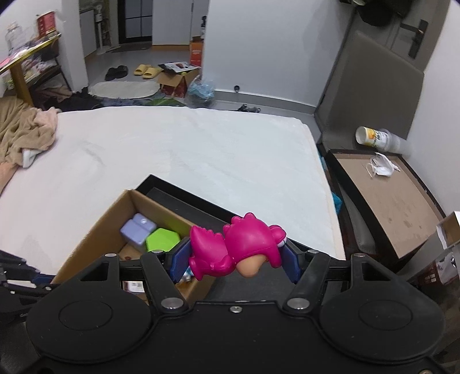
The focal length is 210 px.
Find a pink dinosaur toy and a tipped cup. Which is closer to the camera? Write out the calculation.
Pink dinosaur toy: at (239, 244), depth ~ 11.8 cm
Tipped cup: at (371, 137), depth ~ 59.5 cm
Compare the depths: 11.8 < 59.5
Answer: pink dinosaur toy
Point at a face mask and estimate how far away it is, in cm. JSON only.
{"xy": [381, 168], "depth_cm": 56.4}
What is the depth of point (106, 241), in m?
0.266
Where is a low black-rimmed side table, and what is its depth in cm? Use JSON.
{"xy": [397, 196], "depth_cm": 52.8}
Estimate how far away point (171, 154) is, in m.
0.468
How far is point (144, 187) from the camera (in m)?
0.382
